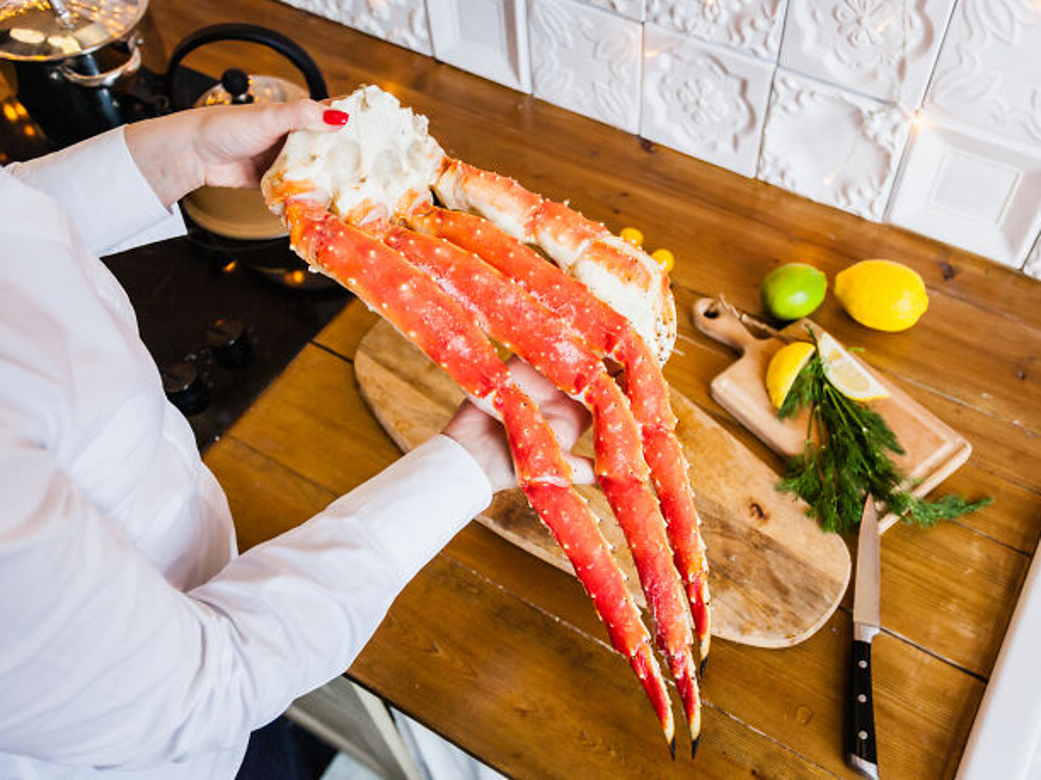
Width of the lemon at [881, 295] please.
Answer:
2.5 inches.
I need the length of the lemon wedge at [847, 372].
Answer:
2.9 inches.
Give me a length estimate for the black kettle.
Answer:
8.1 inches.
Let me check the distance from the black kettle at [237, 91] to the lemon at [881, 295].
Answer:
24.5 inches.
